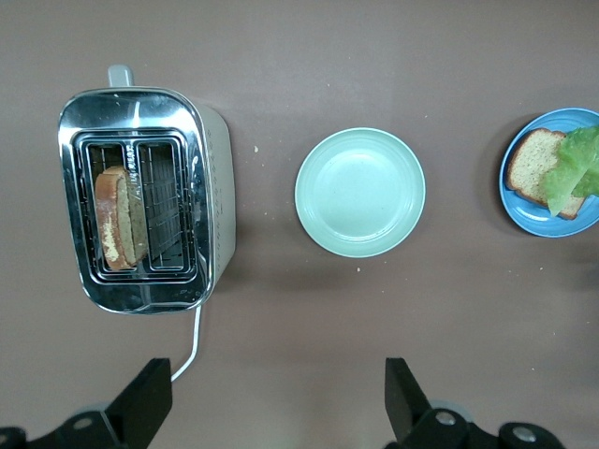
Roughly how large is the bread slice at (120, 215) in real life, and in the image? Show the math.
Actual size ≈ 10.6 cm
Opposite edges: (111, 167), (130, 268)
Apparent size = sqrt((130 - 111)^2 + (268 - 167)^2) = 103 px
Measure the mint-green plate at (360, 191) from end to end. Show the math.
Actual size ≈ 20.0 cm
Opposite edges: (295, 192), (425, 192)
Apparent size = 425 - 295 = 130 px
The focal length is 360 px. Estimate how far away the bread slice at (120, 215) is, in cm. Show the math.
Depth = focal length * actual size / apparent size = 360 * 10.6 / 103 = 37.0 cm
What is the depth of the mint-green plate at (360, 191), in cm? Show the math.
Depth = focal length * actual size / apparent size = 360 * 20.0 / 130 = 55.4 cm
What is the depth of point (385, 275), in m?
0.608
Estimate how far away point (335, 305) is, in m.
0.618
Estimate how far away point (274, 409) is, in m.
0.661
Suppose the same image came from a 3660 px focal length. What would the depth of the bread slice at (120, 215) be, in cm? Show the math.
Depth = focal length * actual size / apparent size = 3660 * 10.6 / 103 = 376.7 cm
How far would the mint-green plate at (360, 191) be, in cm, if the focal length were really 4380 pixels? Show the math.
Depth = focal length * actual size / apparent size = 4380 * 20.0 / 130 = 673.8 cm
